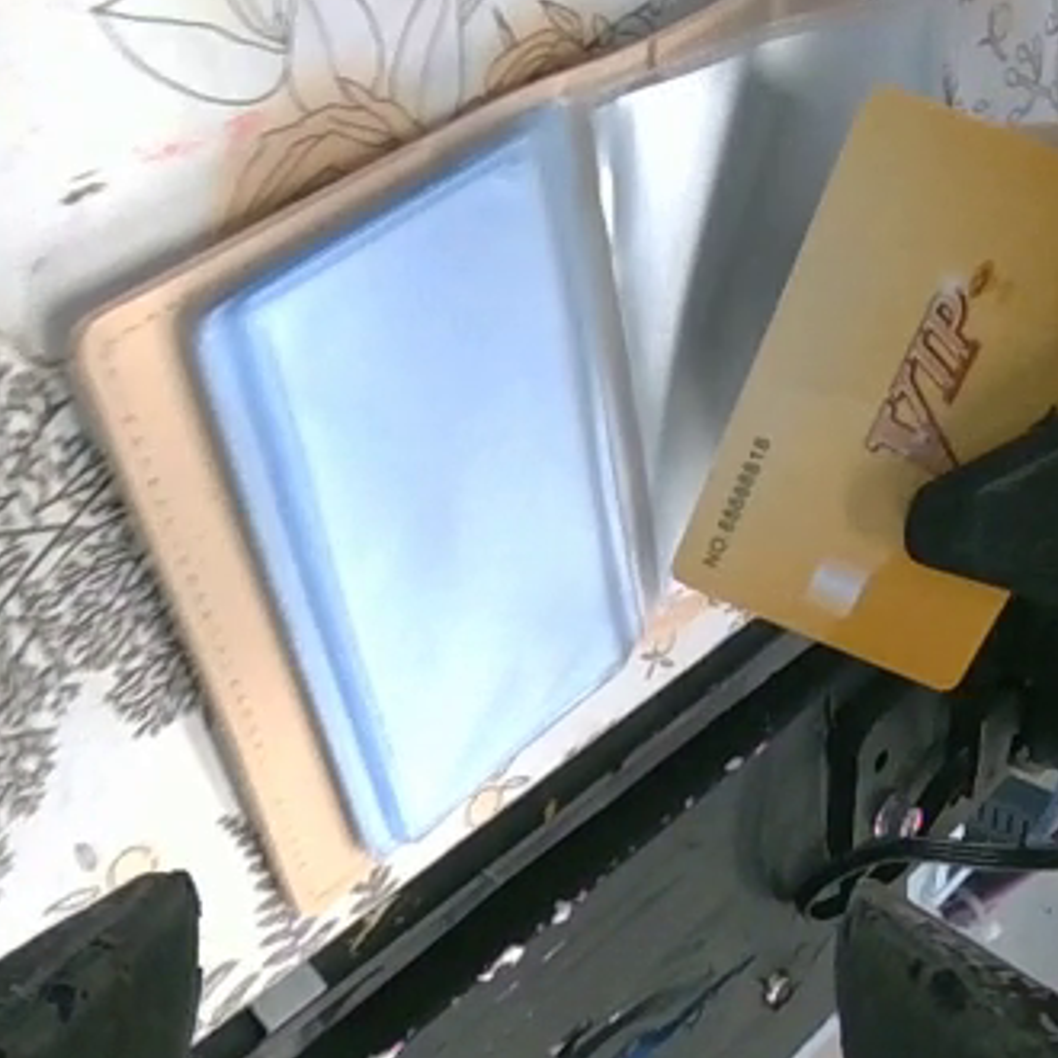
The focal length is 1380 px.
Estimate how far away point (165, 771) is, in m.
0.20
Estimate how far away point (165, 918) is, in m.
0.14
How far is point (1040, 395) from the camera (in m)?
0.21
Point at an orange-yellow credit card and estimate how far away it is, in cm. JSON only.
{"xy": [995, 261], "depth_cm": 20.2}
